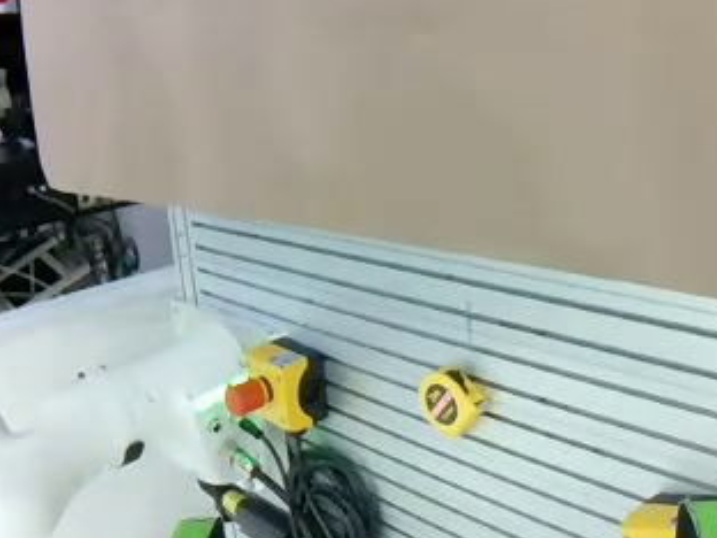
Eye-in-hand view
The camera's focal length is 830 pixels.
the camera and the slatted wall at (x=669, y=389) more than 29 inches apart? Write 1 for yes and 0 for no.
0

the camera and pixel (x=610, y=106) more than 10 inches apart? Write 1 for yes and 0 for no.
1

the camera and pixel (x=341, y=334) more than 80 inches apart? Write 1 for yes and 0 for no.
0

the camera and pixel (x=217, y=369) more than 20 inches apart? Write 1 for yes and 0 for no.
1

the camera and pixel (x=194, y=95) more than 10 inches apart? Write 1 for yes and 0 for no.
1

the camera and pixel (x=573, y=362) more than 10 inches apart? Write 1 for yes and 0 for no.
1

